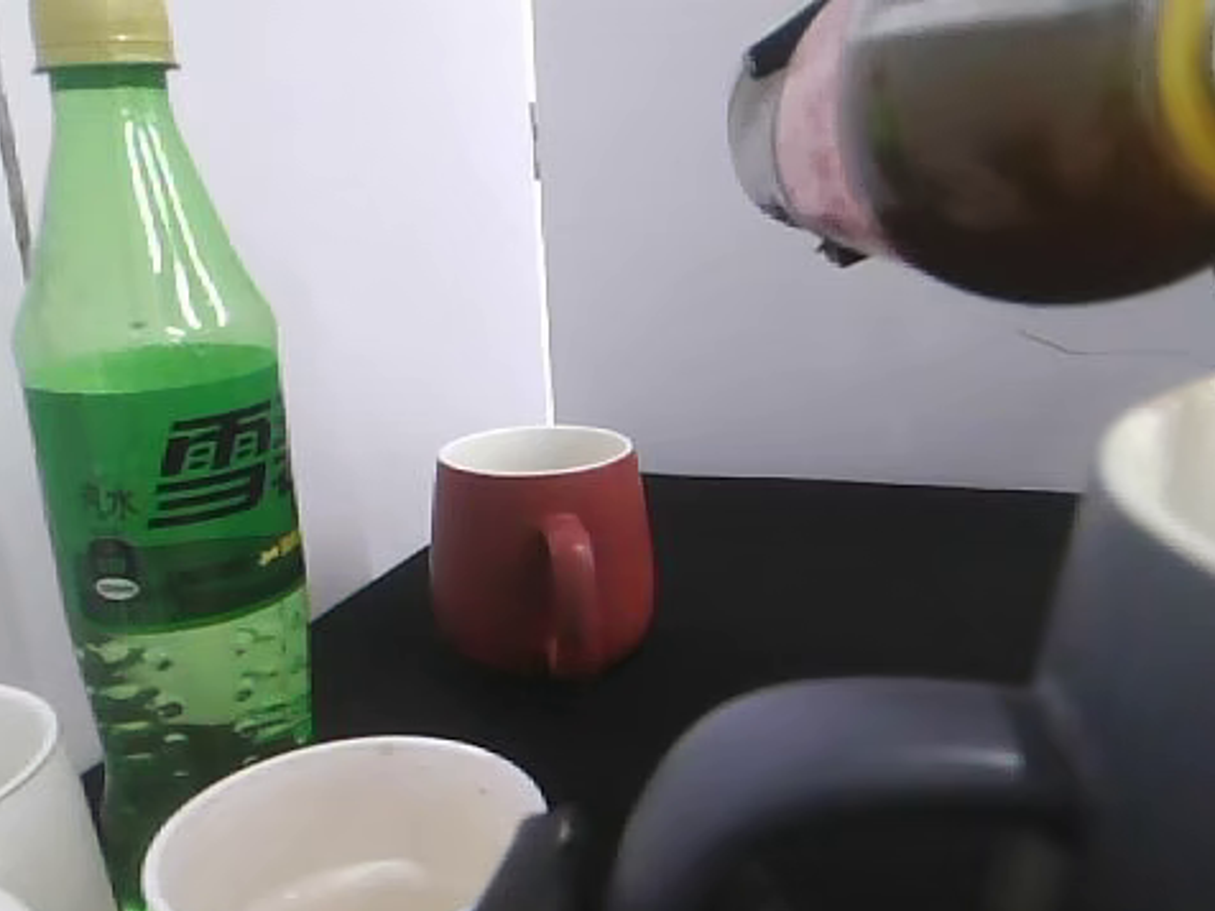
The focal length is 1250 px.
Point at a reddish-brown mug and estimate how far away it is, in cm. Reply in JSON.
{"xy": [542, 549], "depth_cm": 46.2}
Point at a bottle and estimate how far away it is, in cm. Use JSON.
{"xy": [146, 345], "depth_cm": 28.8}
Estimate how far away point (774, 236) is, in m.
0.693
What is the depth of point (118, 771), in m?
0.331
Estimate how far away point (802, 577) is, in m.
0.578
